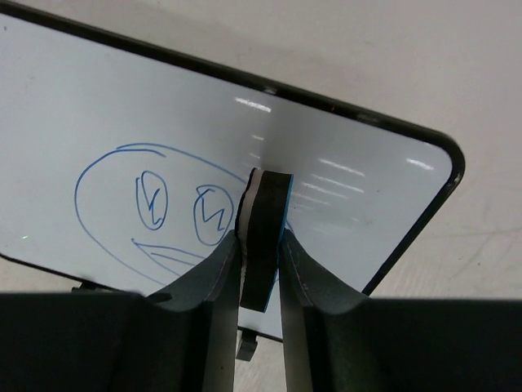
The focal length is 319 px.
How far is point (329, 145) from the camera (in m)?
0.16
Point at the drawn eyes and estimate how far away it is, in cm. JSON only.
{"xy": [208, 213], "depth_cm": 20.5}
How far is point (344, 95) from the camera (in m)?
0.30
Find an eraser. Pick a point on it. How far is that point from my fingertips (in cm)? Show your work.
Where the fingertips would meet: at (258, 237), depth ≈ 14.9 cm
Eraser: at (263, 237), depth ≈ 13.0 cm
Forward = object depth - fingertip depth = 13.0 - 14.9 = -1.9 cm
Right of the fingertips ≈ 0.2 cm
Down from the fingertips ≈ -0.2 cm
Distance = √(forward² + right² + down²) = √((-1.9)² + 0.2² + (-0.2)²) = 1.9 cm
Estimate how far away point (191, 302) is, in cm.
6.9
